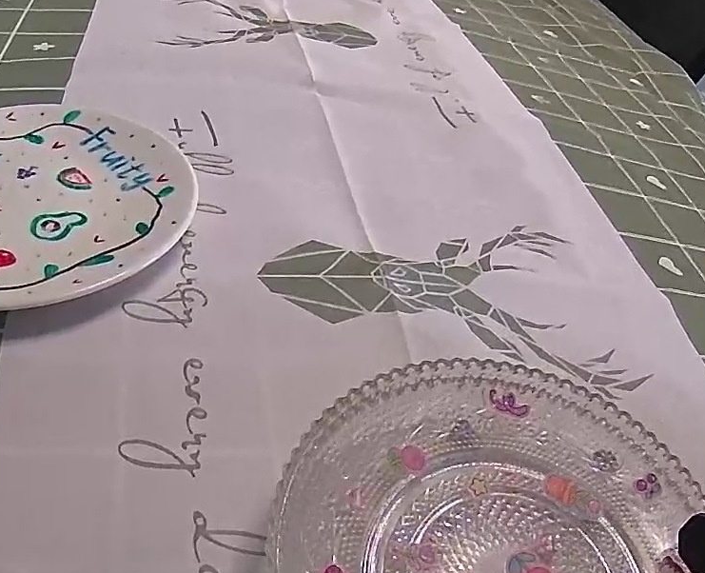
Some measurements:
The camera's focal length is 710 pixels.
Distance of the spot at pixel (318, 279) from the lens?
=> 275 millimeters
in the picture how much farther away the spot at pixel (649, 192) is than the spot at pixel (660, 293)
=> 92 millimeters
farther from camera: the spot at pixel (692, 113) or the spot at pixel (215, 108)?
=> the spot at pixel (692, 113)
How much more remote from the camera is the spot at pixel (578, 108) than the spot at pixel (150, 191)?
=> 230 millimeters
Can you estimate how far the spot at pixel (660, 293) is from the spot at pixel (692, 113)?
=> 362 millimeters
